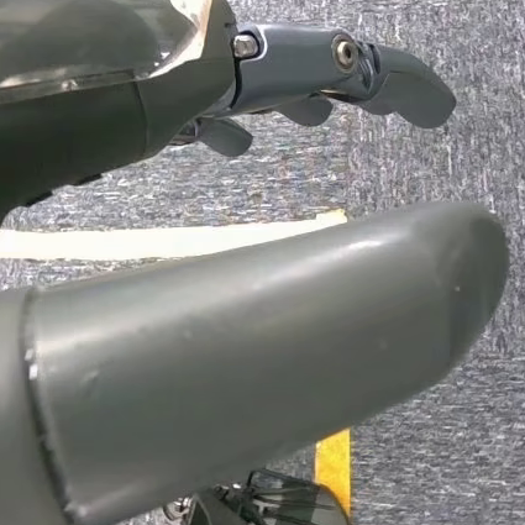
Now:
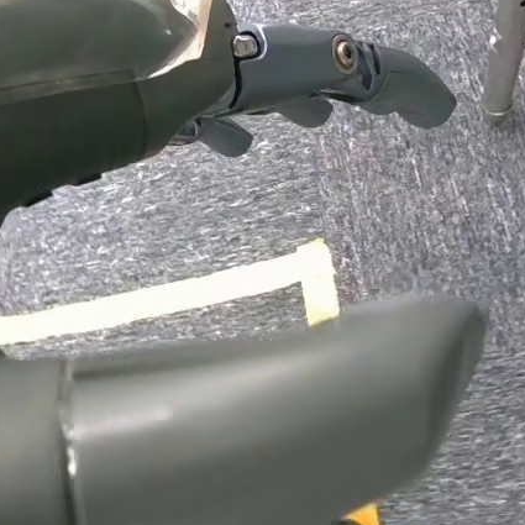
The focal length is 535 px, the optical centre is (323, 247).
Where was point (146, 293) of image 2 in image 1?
[160, 233]
